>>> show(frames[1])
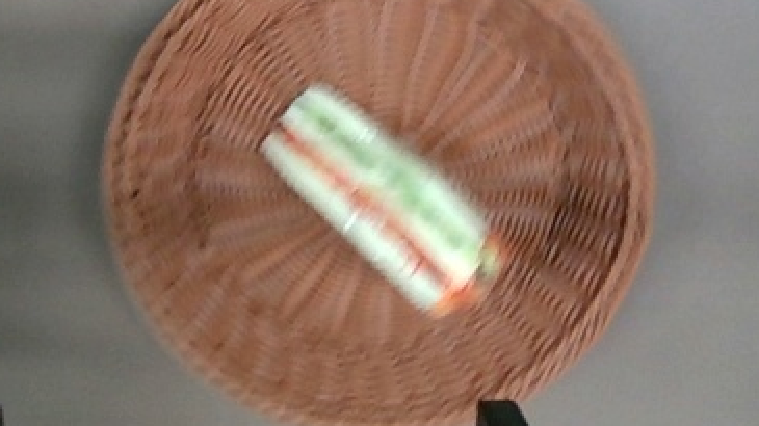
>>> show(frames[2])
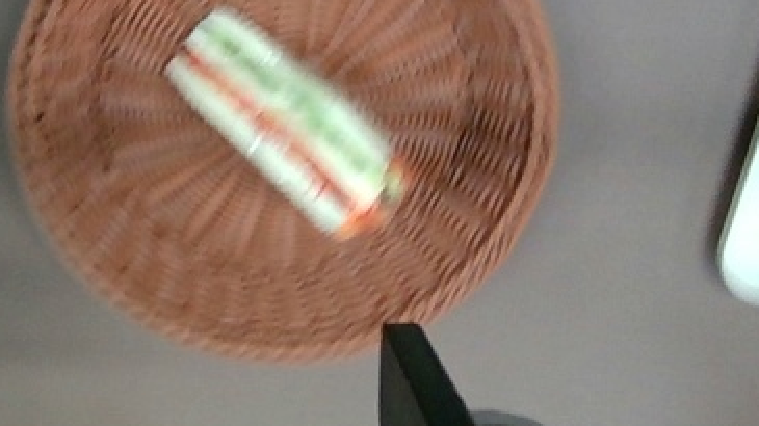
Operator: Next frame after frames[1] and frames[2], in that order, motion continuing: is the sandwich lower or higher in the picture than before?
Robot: higher
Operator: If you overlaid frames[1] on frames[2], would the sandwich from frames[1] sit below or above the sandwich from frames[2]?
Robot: below
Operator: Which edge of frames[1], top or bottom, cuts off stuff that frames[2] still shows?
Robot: bottom
